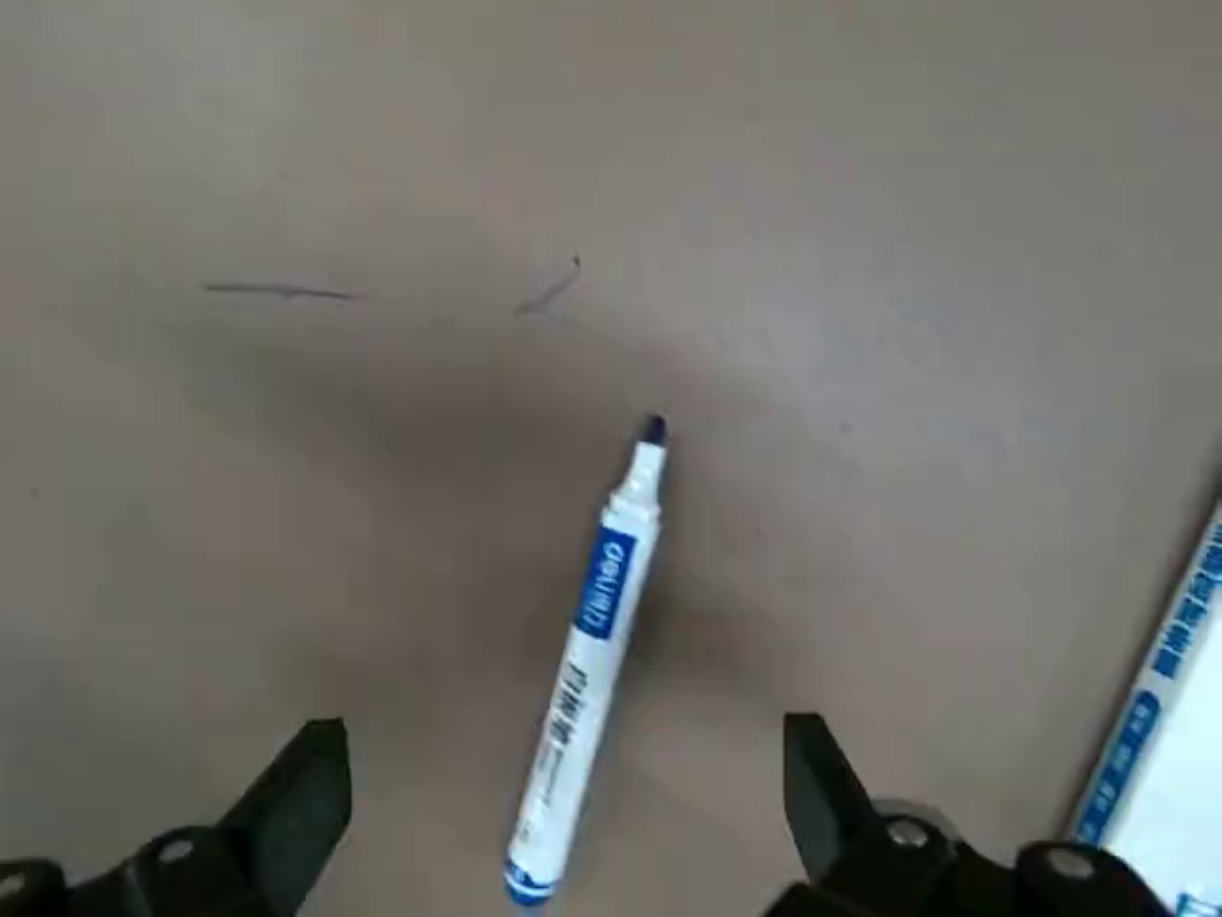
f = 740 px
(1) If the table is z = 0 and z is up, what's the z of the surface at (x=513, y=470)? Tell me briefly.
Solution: It's 0 millimeters up.
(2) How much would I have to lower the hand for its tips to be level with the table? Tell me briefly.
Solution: The tips are 48 millimeters up.
